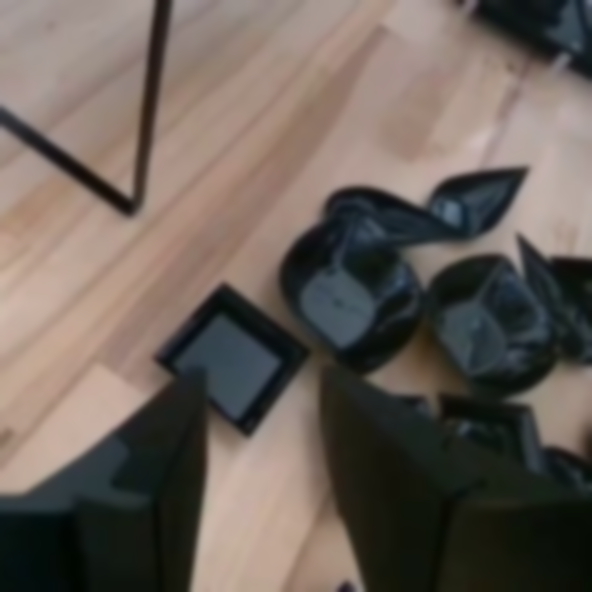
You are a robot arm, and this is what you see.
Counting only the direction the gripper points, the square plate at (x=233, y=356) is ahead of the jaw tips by 16 cm.
